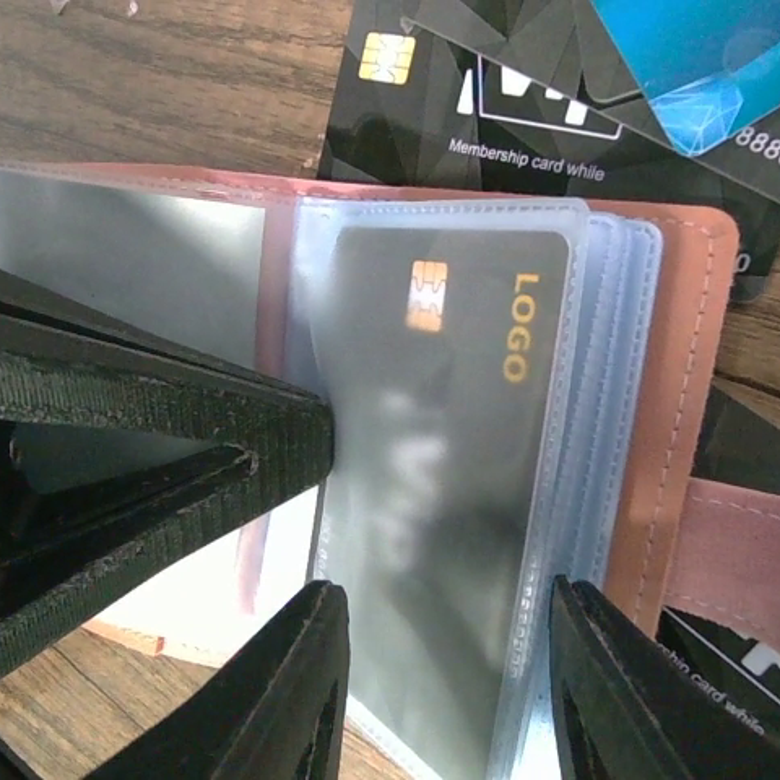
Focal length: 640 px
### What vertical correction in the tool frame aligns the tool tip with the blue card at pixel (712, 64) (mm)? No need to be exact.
up 76 millimetres

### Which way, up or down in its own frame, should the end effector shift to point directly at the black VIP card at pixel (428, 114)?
up

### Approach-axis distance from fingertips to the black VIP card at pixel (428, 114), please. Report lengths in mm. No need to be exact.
55 millimetres

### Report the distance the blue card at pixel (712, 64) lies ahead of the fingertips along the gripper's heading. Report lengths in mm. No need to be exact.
33 millimetres

